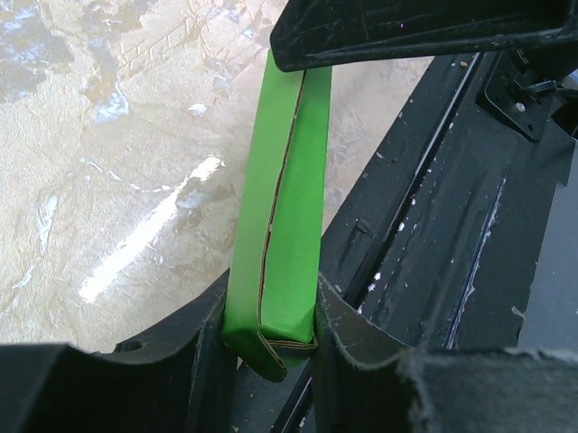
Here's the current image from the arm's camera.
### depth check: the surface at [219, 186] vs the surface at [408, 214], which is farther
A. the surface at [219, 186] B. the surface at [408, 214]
B

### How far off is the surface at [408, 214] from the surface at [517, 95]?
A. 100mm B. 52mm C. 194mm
C

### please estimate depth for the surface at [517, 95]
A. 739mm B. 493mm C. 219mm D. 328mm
D

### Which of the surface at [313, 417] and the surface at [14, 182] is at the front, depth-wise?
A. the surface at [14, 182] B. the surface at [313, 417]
B

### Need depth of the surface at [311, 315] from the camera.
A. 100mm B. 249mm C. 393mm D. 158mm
A

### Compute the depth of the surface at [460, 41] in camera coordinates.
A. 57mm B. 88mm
B

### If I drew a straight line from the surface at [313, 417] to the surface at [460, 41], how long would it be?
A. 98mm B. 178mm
A

